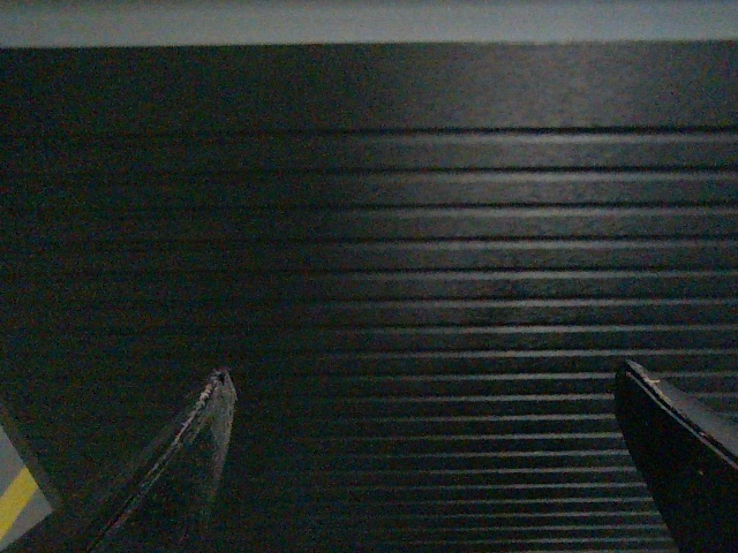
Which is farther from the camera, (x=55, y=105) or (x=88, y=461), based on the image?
(x=88, y=461)

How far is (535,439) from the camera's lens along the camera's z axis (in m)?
0.380

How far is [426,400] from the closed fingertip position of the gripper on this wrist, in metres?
0.257

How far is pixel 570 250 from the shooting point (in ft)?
0.980

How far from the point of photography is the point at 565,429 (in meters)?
0.367

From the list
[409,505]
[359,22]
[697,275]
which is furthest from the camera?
[409,505]

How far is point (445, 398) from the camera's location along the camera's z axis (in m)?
0.350

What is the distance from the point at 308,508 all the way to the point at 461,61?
38.6cm

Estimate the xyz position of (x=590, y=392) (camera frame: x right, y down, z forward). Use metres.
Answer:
(0.157, 0.080, 0.345)

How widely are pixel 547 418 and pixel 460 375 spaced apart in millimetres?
86

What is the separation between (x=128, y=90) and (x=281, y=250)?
0.398ft

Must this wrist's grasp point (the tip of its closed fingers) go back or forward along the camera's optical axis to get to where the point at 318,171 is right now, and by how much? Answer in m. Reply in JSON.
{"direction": "forward", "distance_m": 0.169}

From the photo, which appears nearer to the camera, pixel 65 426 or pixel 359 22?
pixel 359 22

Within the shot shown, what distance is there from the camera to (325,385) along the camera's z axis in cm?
34.4

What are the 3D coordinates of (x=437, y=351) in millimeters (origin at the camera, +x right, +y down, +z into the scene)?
(40, 47, 332)

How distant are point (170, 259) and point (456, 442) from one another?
0.259 metres

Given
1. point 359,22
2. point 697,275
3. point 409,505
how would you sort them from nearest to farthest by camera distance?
point 359,22 → point 697,275 → point 409,505

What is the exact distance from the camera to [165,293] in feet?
1.015

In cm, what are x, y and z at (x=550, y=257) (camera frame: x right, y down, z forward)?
(11.0, -1.9, 30.2)

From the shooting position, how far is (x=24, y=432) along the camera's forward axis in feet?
1.228

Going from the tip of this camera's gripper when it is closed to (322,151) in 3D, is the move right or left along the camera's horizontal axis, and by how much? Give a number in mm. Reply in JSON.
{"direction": "left", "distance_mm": 42}

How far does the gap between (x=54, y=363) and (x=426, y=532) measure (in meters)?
0.353

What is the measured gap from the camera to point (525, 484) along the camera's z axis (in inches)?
16.04

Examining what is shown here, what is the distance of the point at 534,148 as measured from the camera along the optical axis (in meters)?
0.267

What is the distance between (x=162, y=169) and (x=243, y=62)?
79 mm

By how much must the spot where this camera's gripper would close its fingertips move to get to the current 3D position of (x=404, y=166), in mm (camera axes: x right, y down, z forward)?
(5, -92, 169)
